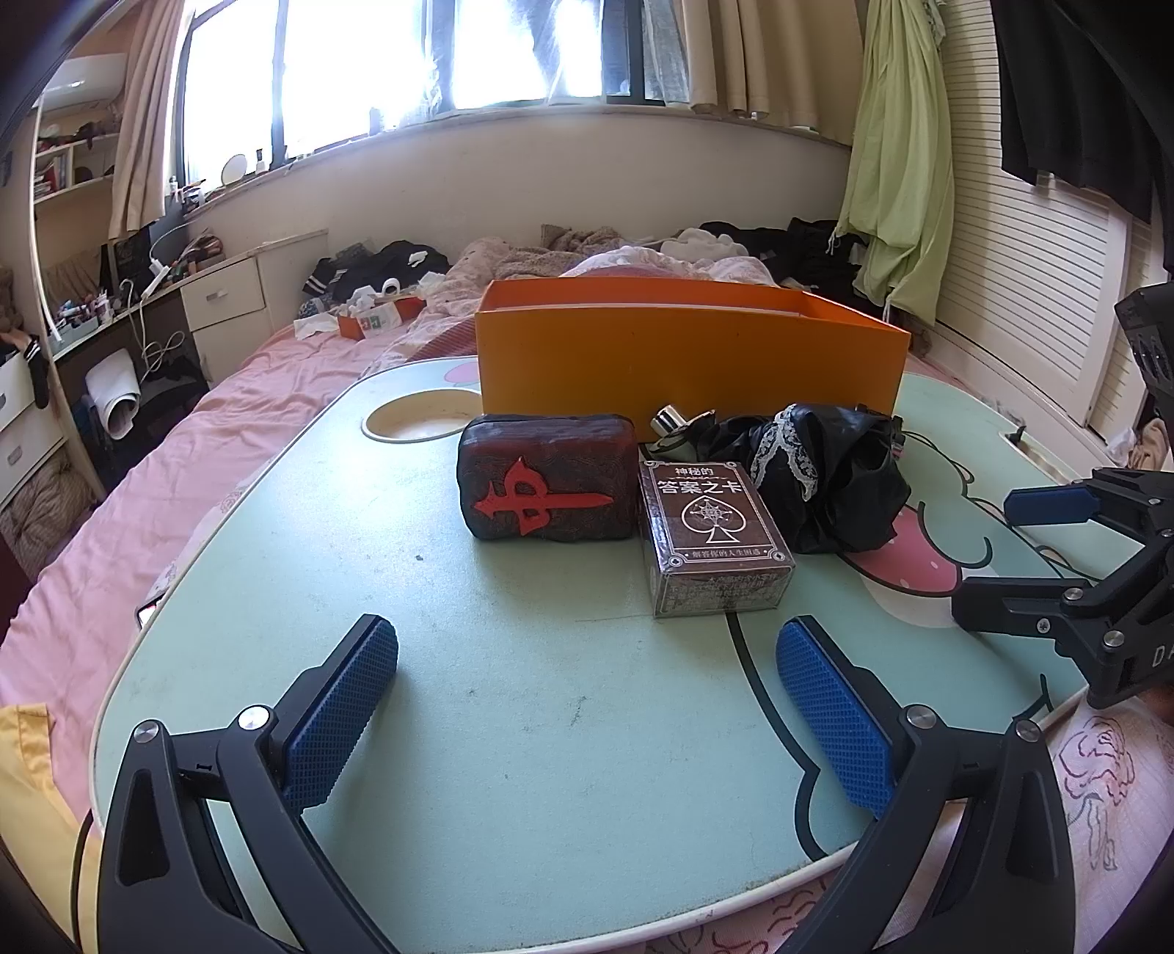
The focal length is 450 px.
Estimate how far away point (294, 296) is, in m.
1.14
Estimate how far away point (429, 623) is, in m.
0.13
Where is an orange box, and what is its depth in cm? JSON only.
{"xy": [683, 353], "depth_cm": 18.9}
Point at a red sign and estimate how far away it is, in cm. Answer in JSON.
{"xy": [547, 478], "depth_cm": 14.4}
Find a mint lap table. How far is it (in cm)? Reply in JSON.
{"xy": [456, 661], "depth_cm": 11.6}
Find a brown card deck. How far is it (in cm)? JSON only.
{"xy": [712, 540], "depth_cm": 12.4}
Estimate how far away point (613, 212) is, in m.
1.20
